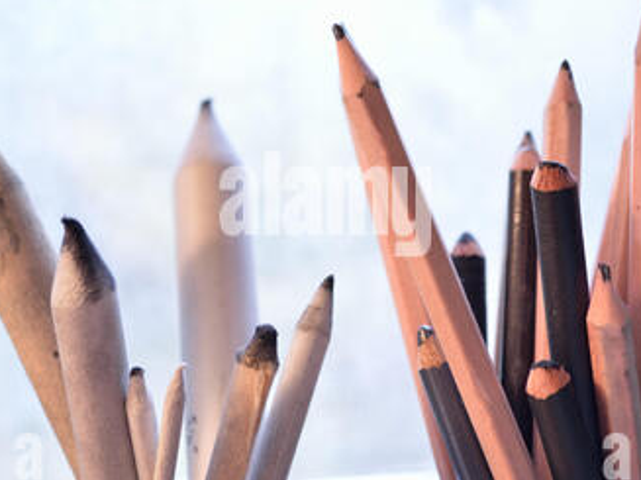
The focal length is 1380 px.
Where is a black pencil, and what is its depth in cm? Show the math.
Location: (520, 290)
Edge pixels: (528, 134), (528, 447)
Apparent size = 447 - 134 = 313 px
Real size ≈ 6.1 cm
Distance from the camera = focal length × real size / apparent size = 1380 × 6.1 / 313 = 26.9 cm
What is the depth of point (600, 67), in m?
0.34
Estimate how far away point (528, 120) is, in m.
0.34
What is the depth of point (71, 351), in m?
0.23
